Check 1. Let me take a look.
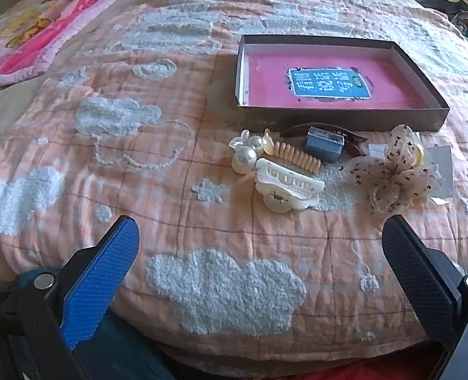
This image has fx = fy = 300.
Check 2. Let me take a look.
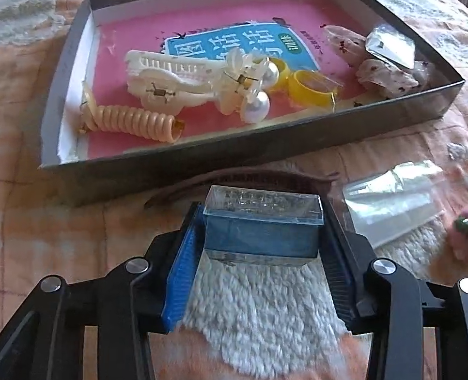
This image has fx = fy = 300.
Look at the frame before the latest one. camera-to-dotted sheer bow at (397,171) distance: 0.293 m.
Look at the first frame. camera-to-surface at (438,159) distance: 0.286 m.
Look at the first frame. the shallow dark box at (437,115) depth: 0.334 m.
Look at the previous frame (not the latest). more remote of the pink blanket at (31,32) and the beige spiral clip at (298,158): The pink blanket.
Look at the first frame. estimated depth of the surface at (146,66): 0.482 m.
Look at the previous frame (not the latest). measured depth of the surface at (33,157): 0.355 m.
